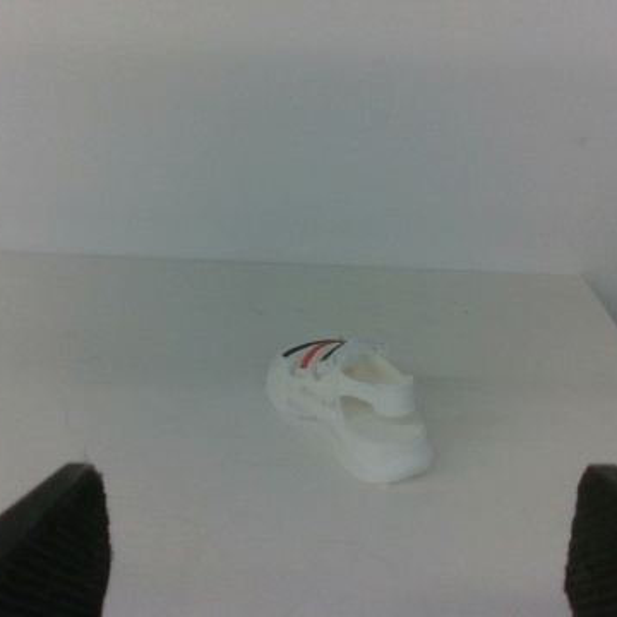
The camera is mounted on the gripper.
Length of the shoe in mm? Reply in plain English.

The span of the shoe along its longest direction is 102 mm.

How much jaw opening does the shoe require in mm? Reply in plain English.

Edge to edge, the shoe spans 56 mm.

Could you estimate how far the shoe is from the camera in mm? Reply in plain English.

The distance between the camera and the shoe comes out to 411 mm.

